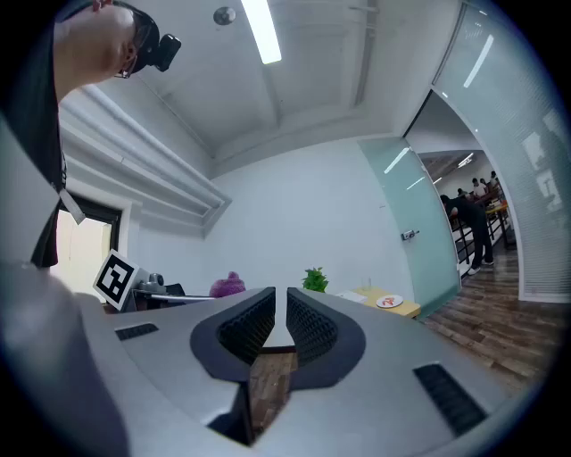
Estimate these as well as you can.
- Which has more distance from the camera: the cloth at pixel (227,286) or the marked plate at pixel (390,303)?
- The marked plate.
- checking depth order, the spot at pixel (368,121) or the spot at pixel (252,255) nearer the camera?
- The spot at pixel (252,255).
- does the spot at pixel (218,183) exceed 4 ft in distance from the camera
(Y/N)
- Y.
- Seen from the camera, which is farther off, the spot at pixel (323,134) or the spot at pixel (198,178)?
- The spot at pixel (323,134).
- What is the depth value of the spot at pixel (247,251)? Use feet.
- 5.1 ft.
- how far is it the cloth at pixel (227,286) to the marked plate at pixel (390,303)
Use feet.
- 2.8 ft.
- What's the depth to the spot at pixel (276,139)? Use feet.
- 6.7 ft.
